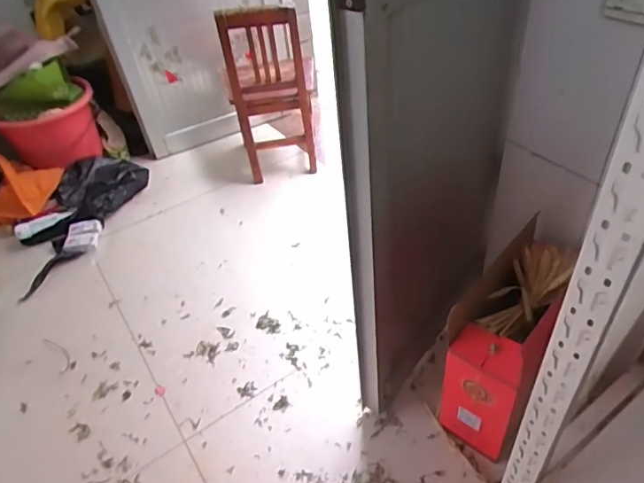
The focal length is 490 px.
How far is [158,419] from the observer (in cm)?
112.4

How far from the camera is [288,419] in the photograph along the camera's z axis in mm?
1094

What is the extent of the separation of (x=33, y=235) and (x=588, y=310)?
5.209ft

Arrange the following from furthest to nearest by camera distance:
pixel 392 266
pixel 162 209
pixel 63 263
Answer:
1. pixel 162 209
2. pixel 63 263
3. pixel 392 266

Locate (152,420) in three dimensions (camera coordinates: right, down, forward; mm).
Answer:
(-369, 393, 1124)

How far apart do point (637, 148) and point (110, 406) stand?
114.6cm

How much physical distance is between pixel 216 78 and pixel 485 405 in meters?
1.643

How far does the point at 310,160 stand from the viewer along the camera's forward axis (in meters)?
1.771

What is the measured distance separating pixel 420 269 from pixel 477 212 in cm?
22.7

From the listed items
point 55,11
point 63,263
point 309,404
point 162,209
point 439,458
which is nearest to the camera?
point 439,458

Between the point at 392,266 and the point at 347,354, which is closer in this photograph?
the point at 392,266

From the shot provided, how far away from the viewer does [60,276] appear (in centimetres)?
146.5

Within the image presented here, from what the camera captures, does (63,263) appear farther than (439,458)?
Yes

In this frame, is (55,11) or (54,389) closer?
(54,389)

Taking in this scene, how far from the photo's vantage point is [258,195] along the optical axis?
1.755 metres

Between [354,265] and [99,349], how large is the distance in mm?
816

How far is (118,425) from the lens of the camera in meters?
1.110

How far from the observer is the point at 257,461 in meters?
1.029

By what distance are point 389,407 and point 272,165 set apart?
1.024m

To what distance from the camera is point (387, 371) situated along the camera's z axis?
39.28 inches

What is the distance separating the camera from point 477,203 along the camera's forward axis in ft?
3.471

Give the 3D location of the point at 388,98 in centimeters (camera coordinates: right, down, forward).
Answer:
(8.4, -17.8, 61.0)

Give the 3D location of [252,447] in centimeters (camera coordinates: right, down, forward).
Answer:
(-14.4, 42.8, 104.9)
